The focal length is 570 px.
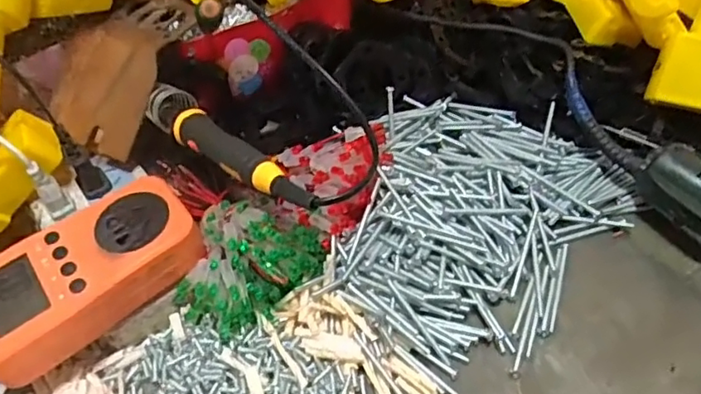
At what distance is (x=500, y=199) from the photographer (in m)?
0.379

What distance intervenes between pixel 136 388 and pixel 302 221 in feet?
0.446

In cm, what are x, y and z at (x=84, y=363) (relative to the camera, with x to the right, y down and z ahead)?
(-15.6, 9.7, 33.3)

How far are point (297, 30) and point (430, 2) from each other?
0.109m

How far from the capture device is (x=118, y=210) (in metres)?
0.330

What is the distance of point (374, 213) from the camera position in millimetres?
358

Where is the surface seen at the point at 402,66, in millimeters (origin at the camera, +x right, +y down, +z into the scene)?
(40, -100, 436)

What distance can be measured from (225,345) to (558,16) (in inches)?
14.85

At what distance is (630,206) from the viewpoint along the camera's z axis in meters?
0.379

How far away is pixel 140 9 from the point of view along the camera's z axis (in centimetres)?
42.3

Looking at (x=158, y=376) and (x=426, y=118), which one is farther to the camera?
(x=426, y=118)

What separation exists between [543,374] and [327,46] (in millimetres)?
274

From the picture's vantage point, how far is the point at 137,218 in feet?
1.065

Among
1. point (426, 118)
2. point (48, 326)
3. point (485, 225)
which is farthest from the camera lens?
point (426, 118)

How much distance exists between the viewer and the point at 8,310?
0.984ft

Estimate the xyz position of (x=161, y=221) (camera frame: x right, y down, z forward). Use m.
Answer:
(-0.107, 0.014, 0.322)

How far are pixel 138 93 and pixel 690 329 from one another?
37.5 centimetres

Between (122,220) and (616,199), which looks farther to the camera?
(616,199)

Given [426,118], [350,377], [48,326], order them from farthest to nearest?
[426,118]
[350,377]
[48,326]

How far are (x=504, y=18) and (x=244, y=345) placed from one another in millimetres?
322

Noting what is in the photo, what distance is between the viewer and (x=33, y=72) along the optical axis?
415 mm

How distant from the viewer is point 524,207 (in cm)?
38.1
